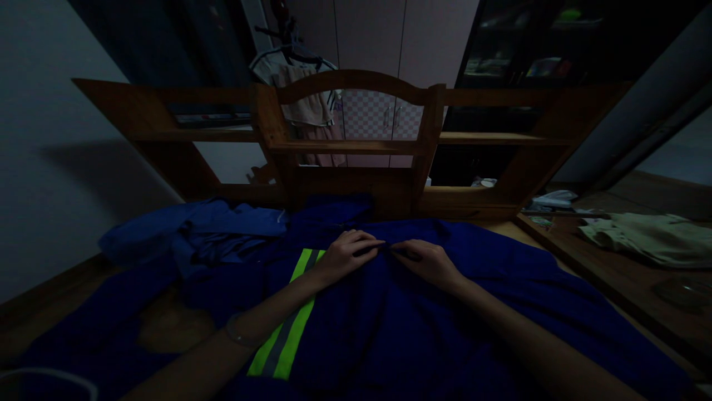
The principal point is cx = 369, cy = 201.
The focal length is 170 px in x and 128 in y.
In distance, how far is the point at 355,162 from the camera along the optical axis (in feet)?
5.671

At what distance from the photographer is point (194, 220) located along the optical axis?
35.5 centimetres

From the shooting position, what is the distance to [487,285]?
289mm

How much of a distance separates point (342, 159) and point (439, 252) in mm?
1430

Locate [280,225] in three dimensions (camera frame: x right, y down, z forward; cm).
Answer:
(-21.4, 7.6, 41.6)

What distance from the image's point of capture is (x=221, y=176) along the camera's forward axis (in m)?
0.870

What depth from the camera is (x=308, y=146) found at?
0.392m

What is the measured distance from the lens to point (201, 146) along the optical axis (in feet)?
2.480

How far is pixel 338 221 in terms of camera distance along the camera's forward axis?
386 mm

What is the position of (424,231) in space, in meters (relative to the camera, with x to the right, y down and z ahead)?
(0.126, 0.091, 0.395)

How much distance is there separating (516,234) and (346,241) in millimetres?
466

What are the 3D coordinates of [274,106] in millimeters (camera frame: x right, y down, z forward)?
(-214, -284, 390)

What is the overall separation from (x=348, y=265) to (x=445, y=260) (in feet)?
0.498

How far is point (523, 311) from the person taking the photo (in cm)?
25.0

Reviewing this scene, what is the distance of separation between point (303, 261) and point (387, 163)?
154.6cm

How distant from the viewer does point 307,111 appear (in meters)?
1.085
